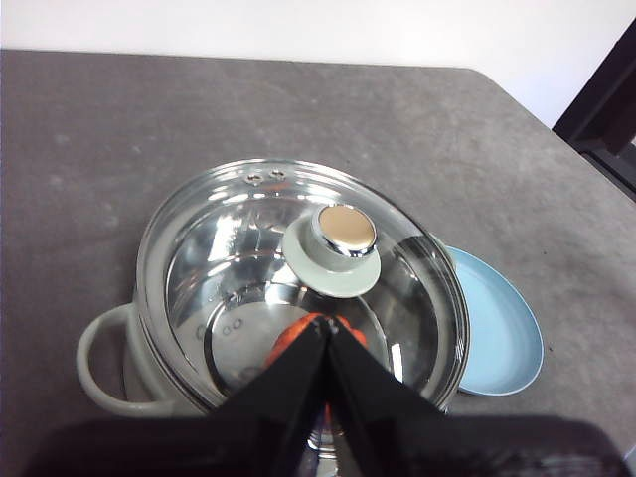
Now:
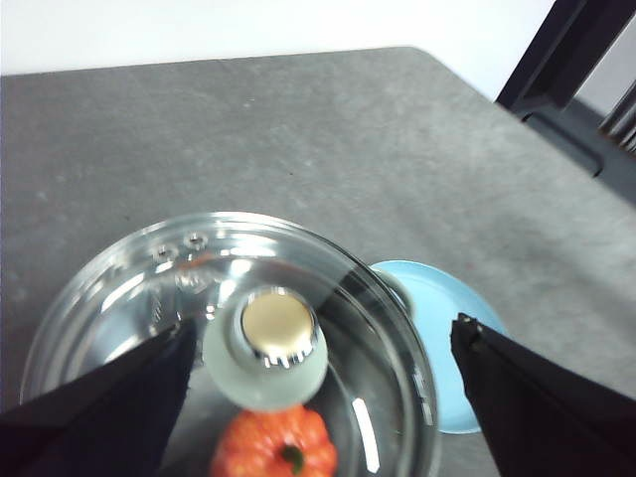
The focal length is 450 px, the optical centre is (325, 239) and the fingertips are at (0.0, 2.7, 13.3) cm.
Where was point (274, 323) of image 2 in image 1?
[344, 228]
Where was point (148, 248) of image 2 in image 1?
[241, 173]
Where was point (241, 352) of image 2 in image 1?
[316, 244]
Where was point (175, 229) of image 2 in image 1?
[263, 163]
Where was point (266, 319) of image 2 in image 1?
[338, 223]
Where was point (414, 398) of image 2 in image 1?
[450, 328]
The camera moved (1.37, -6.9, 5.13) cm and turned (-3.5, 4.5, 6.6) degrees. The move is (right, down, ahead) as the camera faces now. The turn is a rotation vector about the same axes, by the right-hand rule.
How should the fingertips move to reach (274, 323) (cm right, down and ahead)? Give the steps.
Same point in image 1: (344, 228)
Lens distortion: small
Without the rotation = (344, 228) rotated by (3.5, -4.5, -6.6) degrees = (306, 200)
Disparity in y = 200 − 323 = -123 px
Pixels from centre = 200 − 239 = -39 px
Depth = (focal length × move down − pixels from centre × move ahead) / disparity = (450 × (-6.9) − (-39) × 5.13) / (-123) = (-3105 − (-200.07)) / (-123) = -2904.93 / (-123) = 23.6 cm
Right of the camera = (x − centre x) × depth / focal length = (274 − 325) × 23.6 / 450 = -2.7 cm
Down from the camera = (y − centre y) × depth / focal length = (323 − 239) × 23.6 / 450 = 4.4 cm
Offset = (right, down, depth) − fingertips = (-2.7, 4.4, 23.6) − (0.0, 2.7, 13.3) = (-2.7, 1.7, 10.3) cm
Would the fingertips close on that exact spot? no
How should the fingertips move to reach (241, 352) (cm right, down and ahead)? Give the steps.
Same point in image 1: (316, 244)
Lens distortion: small
Without the rotation = (316, 244) rotated by (3.5, -4.5, -6.6) degrees = (280, 220)
Disparity in y = 220 − 352 = -132 px
Pixels from centre = 220 − 239 = -19 px
Depth = (focal length × move down − pixels from centre × move ahead) / disparity = (450 × (-6.9) − (-19) × 5.13) / (-132) = (-3105 − (-97.47)) / (-132) = -3007.53 / (-132) = 22.8 cm
Right of the camera = (x − centre x) × depth / focal length = (241 − 325) × 22.8 / 450 = -4.3 cm
Down from the camera = (y − centre y) × depth / focal length = (352 − 239) × 22.8 / 450 = 5.7 cm
Offset = (right, down, depth) − fingertips = (-4.3, 5.7, 22.8) − (0.0, 2.7, 13.3) = (-4.3, 3.0, 9.5) cm
Would the fingertips close on that exact spot? no
